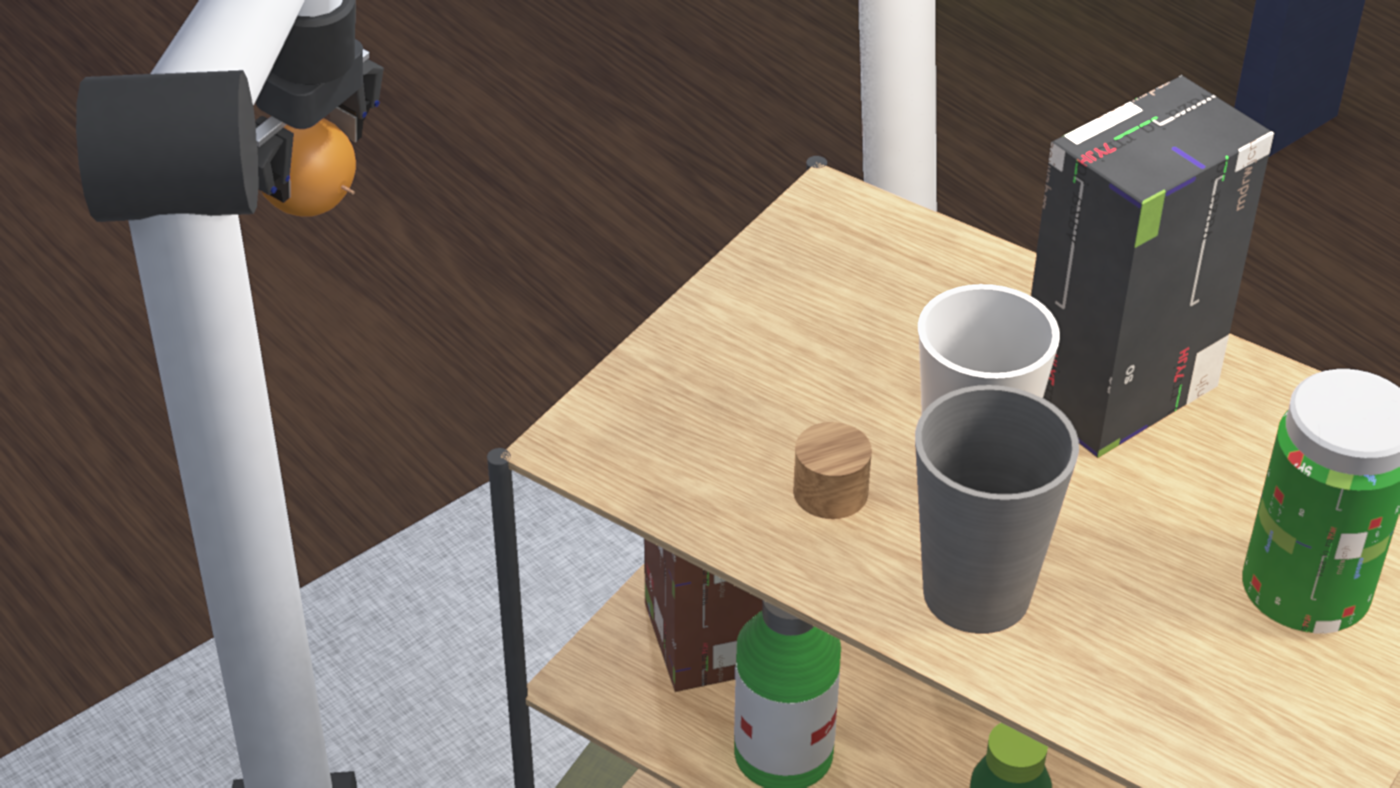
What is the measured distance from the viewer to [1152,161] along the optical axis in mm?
1083

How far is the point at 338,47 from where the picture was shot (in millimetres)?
1531

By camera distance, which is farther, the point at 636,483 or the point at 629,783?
the point at 629,783

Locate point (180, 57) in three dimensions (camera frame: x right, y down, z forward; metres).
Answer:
(-0.239, -0.155, 1.045)

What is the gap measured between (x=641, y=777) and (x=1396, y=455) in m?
0.645

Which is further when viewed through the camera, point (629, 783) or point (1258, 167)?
point (629, 783)

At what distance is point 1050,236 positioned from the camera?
112.8 centimetres

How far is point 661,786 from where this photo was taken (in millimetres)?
1497

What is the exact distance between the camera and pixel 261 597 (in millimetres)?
1159

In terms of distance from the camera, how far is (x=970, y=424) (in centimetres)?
107.3

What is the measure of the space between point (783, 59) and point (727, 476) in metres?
2.118

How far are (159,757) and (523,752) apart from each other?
0.319m

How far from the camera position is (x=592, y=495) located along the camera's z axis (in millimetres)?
1155

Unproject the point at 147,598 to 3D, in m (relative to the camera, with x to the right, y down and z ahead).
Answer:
(-0.601, 0.222, 2.468)

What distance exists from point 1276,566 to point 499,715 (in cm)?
64.4

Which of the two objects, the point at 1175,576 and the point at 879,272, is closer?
the point at 1175,576

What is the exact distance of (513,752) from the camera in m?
1.337
